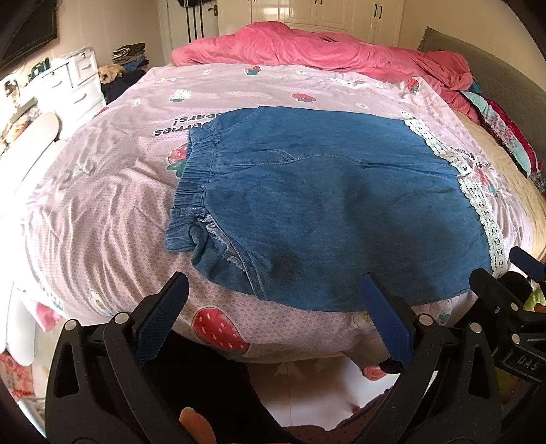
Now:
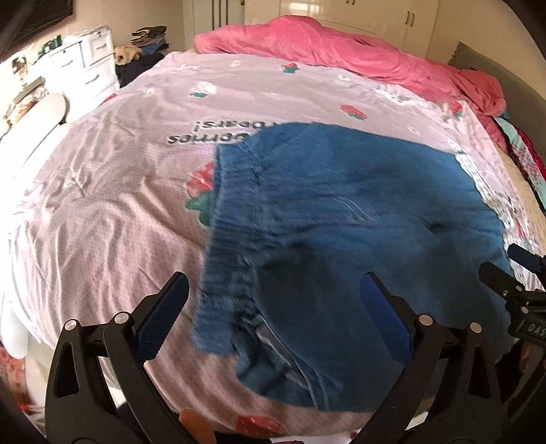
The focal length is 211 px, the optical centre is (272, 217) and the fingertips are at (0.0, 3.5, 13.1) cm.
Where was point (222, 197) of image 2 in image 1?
[190, 157]
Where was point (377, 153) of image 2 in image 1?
[315, 121]
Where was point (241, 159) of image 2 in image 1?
[206, 136]
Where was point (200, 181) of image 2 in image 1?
[177, 155]
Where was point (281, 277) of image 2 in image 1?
[226, 194]
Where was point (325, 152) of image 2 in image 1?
[267, 124]
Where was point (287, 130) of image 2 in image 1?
[240, 114]
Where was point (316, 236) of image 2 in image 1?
[254, 172]
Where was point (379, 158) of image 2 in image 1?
[316, 124]
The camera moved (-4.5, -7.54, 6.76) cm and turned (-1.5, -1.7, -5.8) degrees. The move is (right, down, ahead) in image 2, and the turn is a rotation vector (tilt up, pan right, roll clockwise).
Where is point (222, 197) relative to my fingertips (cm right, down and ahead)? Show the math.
Match in image 1: (190, 157)
Lens distortion: too large to triangulate
Estimated depth ≈ 18.0 cm
Right of the camera = (x - centre x) * depth / focal length = (222 - 272) * 18.0 / 211 = -4.3 cm
Down from the camera = (y - centre y) * depth / focal length = (197 - 217) * 18.0 / 211 = -1.7 cm
Offset = (right, down, depth) - fingertips = (-4.3, -1.7, 18.0) - (0.0, 3.5, 13.1) = (-4.3, -5.2, 4.9) cm
Between the fingers? no
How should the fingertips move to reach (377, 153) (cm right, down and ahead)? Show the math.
Match in image 1: (315, 121)
Lens distortion: too large to triangulate
Estimated depth ≈ 25.2 cm
Right of the camera ≈ 14.3 cm
Down from the camera ≈ -8.7 cm
Offset = (right, down, depth) - fingertips = (14.3, -8.7, 25.2) - (0.0, 3.5, 13.1) = (14.3, -12.2, 12.1) cm
Between the fingers? no
